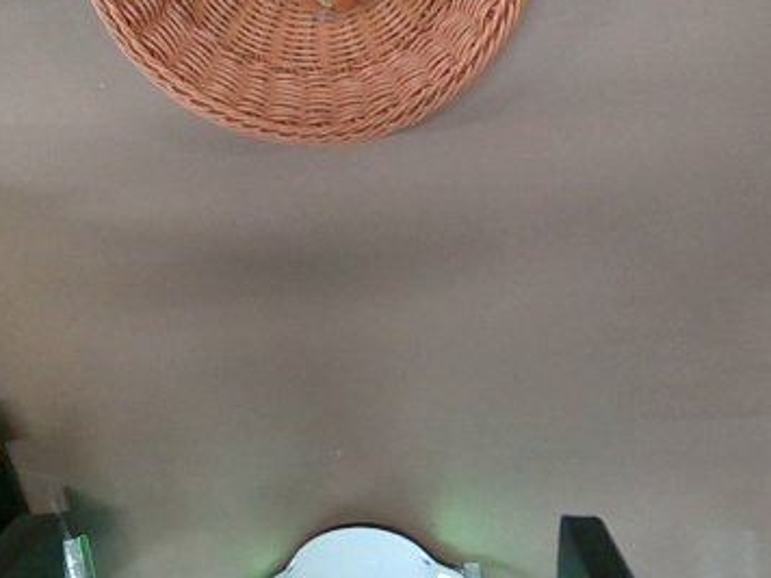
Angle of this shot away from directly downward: 26 degrees
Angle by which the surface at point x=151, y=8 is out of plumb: 35 degrees
